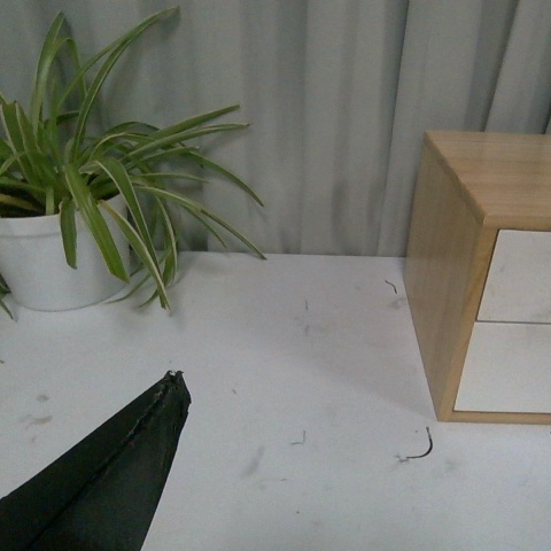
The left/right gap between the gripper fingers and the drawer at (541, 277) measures 156 mm to the right.
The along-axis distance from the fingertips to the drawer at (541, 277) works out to 221 mm.
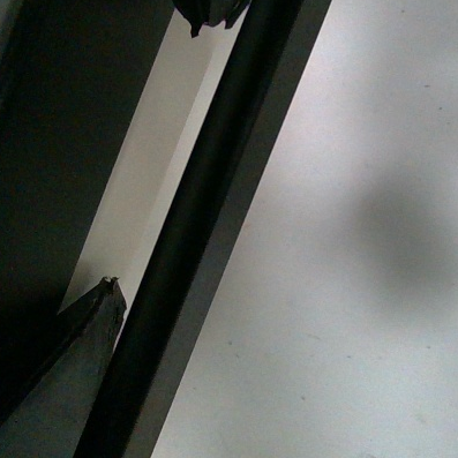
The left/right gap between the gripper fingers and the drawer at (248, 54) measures 11 mm to the left.
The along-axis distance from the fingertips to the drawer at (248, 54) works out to 5 mm.
